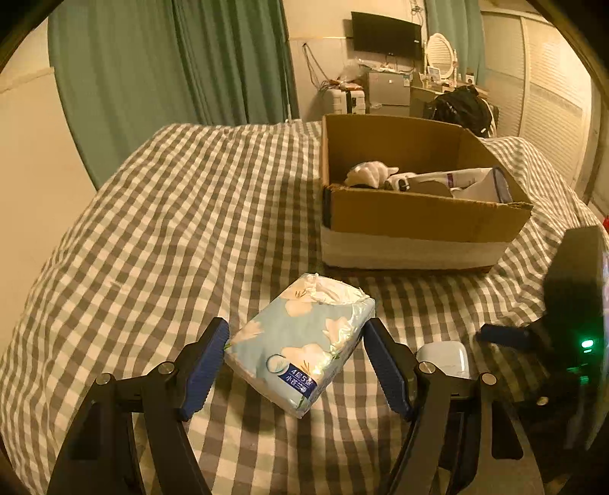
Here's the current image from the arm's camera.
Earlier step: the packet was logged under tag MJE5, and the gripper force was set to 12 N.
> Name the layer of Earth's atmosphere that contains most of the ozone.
The stratosphere
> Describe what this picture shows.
A two-fingered gripper is positioned around a floral packet over a checked bed, with an open cardboard box behind it and a room with curtains and a screen in the background.
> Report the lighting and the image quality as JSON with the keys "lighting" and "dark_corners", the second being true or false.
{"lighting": "warm indoor light", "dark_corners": true}
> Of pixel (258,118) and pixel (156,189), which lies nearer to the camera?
pixel (156,189)
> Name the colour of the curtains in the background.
The curtains are green.
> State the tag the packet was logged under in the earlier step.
MJE5
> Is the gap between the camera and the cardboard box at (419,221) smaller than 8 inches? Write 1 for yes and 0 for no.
1
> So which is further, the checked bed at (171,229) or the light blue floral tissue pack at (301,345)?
checked bed
